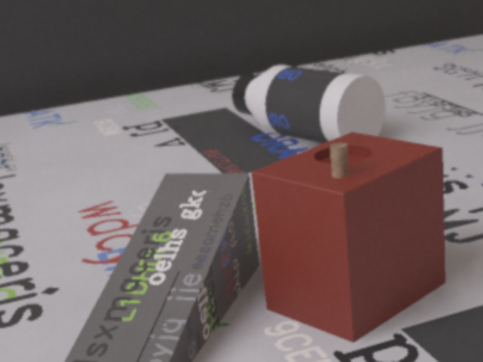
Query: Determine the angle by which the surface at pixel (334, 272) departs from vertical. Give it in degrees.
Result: 0 deg
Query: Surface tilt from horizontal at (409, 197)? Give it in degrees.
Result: 90 deg
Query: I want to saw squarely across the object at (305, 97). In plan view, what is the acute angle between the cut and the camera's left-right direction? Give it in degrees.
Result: 39 deg
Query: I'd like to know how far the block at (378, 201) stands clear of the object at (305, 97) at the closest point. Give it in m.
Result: 0.157 m
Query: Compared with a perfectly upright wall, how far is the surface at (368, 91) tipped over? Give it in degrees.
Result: 0 deg
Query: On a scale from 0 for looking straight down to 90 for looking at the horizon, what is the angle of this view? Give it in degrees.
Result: 71 deg
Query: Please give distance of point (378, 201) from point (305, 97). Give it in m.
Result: 0.249 m
